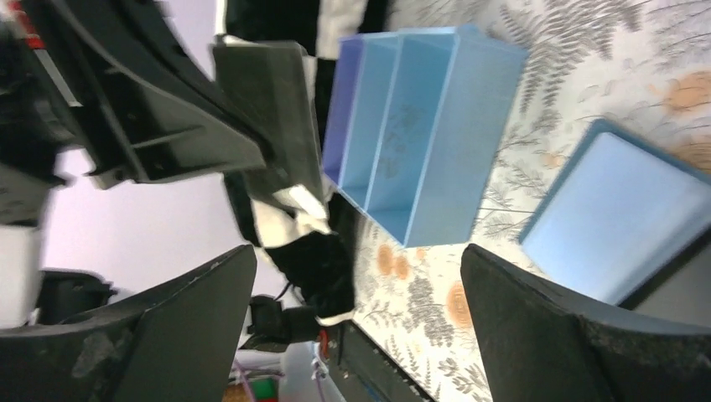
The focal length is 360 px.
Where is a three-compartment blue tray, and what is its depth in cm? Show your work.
Pixel: (428, 92)
Endpoints: (380, 224), (440, 27)
Apparent size = sqrt((440 - 380)^2 + (224 - 27)^2) = 206 px
Physical size ≈ 16.9 cm
Depth = focal length * physical size / apparent size = 360 * 16.9 / 206 = 29.5 cm
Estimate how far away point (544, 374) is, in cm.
8.2
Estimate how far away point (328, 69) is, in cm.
44.7
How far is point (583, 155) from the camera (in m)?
0.22
